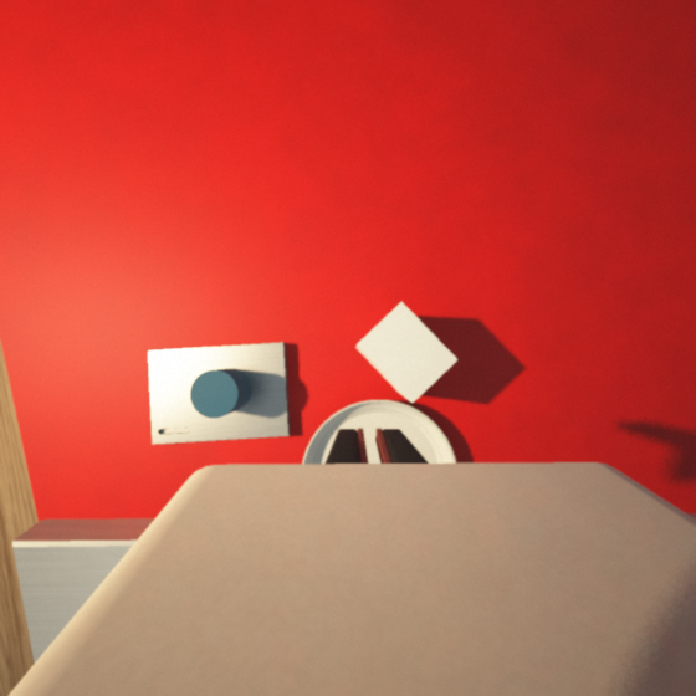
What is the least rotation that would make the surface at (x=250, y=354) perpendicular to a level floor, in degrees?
90
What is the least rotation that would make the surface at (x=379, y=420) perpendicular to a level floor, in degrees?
90
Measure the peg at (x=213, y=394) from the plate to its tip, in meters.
0.036
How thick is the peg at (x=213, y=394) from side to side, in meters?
0.037
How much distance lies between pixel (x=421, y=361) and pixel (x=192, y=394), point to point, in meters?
0.175
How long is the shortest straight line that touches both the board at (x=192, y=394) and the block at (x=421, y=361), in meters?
0.063
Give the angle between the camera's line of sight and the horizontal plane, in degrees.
88
